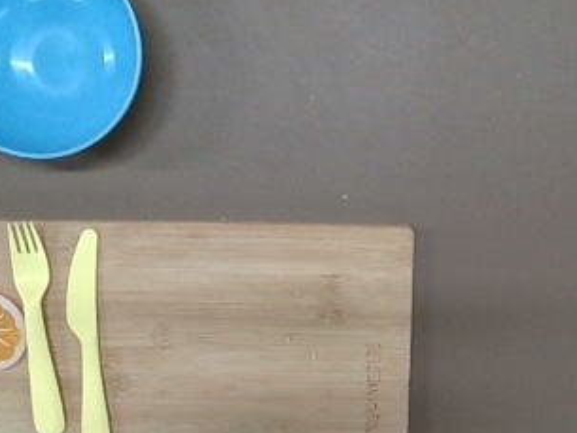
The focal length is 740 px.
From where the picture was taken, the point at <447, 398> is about 53.8 cm away.
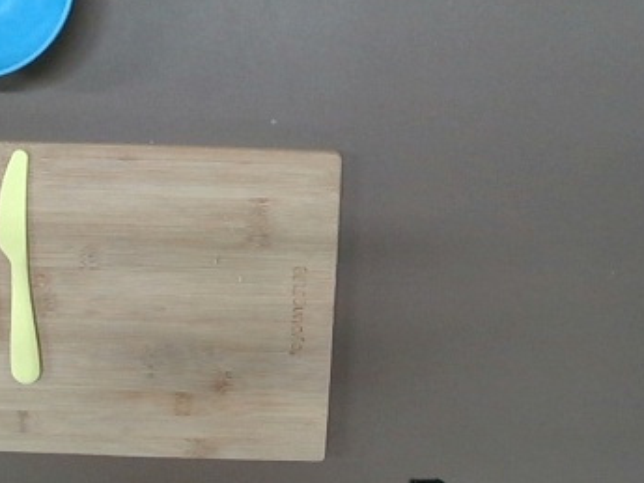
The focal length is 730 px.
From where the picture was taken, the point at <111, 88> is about 50.6 cm away.
